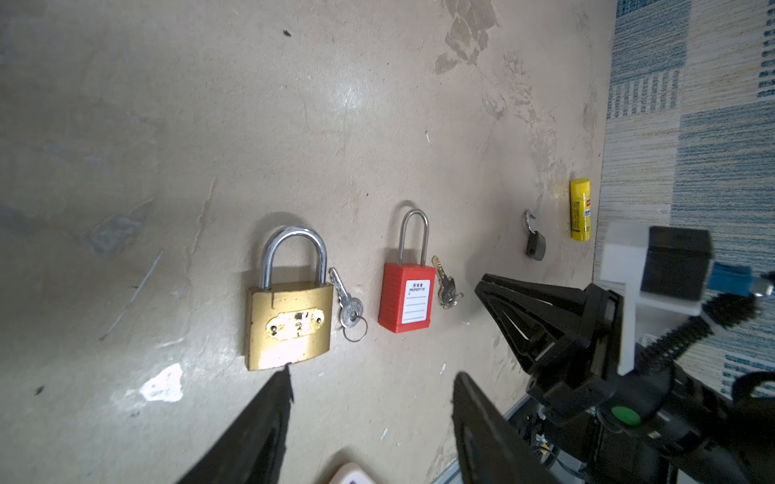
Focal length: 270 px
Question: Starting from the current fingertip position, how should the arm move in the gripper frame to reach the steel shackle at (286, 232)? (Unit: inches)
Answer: 1.8 in to the left, 0.9 in up and 2.8 in forward, relative to the hand.

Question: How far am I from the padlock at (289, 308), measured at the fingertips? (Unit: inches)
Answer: roughly 2.7 in

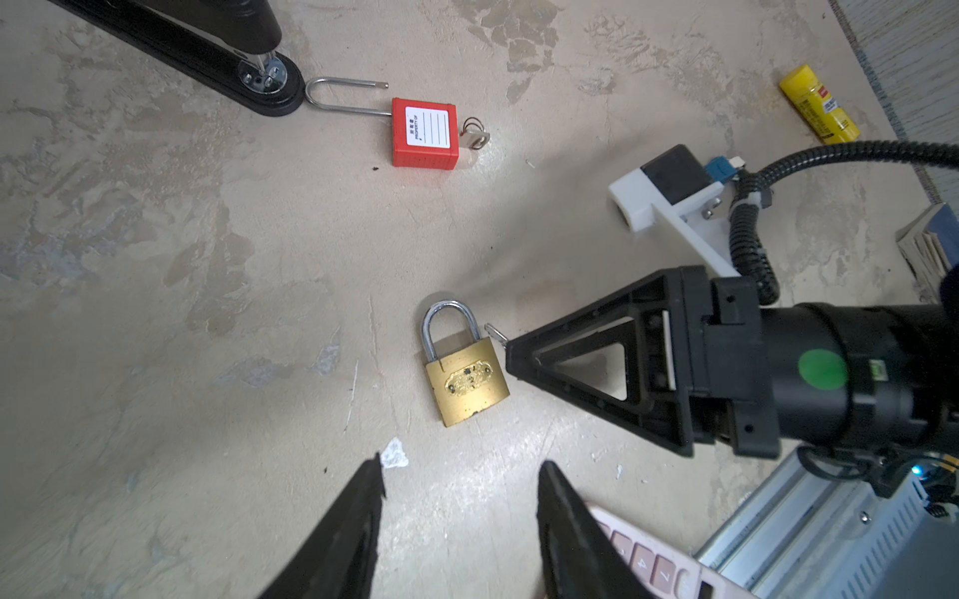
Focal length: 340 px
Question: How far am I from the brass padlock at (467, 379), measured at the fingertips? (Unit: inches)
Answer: roughly 4.7 in

